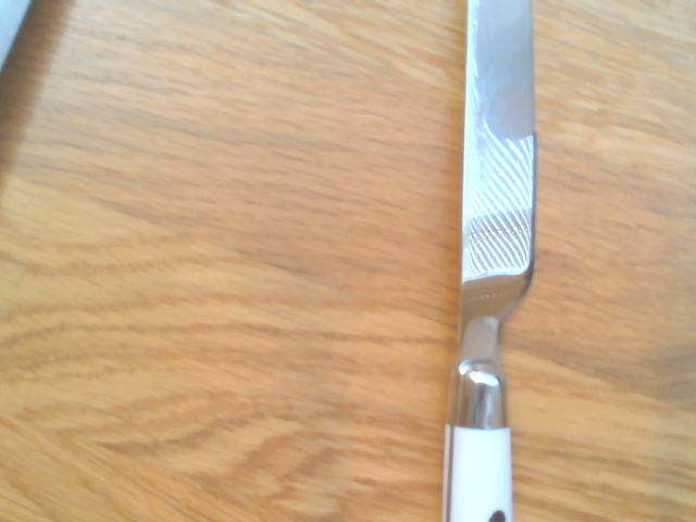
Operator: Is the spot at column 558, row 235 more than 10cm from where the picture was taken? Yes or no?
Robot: Yes.
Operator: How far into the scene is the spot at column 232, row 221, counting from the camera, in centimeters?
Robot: About 14.0cm from the camera.
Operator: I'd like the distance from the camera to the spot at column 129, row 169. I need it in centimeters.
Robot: Estimated at 13.9cm.
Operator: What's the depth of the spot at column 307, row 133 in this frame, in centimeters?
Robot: It's about 14.4cm away.
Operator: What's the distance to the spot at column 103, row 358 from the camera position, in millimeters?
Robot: It's about 134mm away.
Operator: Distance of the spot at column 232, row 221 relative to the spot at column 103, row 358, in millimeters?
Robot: Straight line: 38mm.
